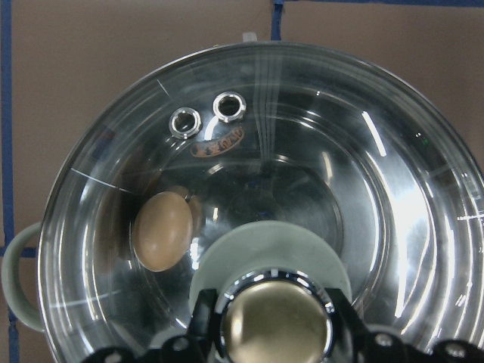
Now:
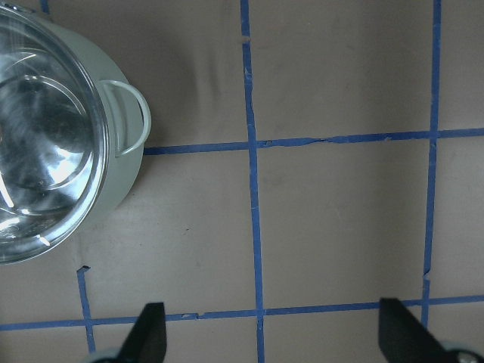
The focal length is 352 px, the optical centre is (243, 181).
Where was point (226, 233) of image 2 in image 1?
out of view
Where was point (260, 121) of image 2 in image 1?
out of view
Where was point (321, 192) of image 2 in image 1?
out of view
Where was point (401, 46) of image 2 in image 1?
out of view
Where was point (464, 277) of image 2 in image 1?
out of view
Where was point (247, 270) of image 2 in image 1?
out of view
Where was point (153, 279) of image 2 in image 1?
out of view
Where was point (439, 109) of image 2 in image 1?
out of view
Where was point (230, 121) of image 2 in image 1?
out of view
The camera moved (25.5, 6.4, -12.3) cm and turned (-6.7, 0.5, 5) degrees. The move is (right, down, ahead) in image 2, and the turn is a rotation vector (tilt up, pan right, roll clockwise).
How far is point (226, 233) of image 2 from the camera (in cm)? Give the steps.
In image 1: out of view, so can't triangulate
Depth ≈ 47.6 cm
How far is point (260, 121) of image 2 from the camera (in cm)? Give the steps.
In image 1: out of view, so can't triangulate
Depth ≈ 44.9 cm
